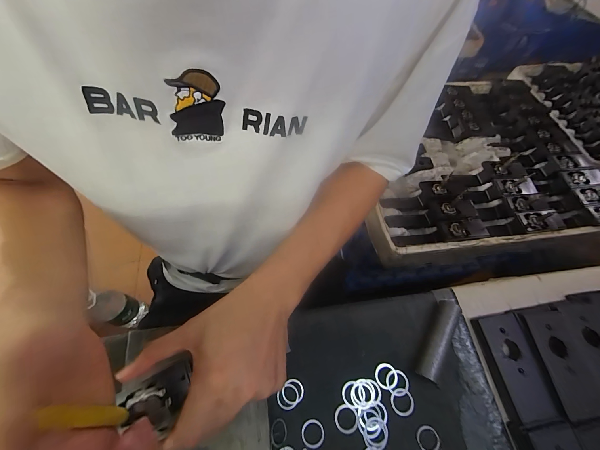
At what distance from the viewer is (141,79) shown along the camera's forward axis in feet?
0.57

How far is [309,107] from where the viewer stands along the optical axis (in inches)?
8.11

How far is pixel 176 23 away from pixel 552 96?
4.569ft

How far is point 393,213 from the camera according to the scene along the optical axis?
0.59 m

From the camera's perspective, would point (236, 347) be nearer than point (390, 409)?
Yes

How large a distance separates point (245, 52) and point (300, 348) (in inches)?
11.57

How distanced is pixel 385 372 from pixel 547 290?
10.20 inches

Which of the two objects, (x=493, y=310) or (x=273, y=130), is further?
(x=493, y=310)

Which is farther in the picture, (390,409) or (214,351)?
(390,409)

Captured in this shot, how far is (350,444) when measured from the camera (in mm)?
277

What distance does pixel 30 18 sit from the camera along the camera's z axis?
0.481 ft

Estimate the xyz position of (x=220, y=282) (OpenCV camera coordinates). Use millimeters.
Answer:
(-136, 99, 456)

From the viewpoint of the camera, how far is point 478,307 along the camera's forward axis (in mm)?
345

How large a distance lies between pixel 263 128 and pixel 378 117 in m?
0.13

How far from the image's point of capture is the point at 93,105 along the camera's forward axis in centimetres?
18.8

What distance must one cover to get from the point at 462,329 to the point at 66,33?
44.8 cm

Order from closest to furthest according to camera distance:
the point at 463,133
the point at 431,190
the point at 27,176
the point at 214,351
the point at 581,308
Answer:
the point at 214,351 < the point at 27,176 < the point at 581,308 < the point at 431,190 < the point at 463,133

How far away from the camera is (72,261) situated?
236 millimetres

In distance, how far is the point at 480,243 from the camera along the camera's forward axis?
0.54 metres

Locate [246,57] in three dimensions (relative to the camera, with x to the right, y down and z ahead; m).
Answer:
(-0.035, -0.110, 0.175)

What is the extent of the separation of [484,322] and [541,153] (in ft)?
1.97

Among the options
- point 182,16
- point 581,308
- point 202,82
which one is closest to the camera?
point 182,16

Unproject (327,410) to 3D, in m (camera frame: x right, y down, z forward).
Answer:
(0.030, 0.201, 0.288)
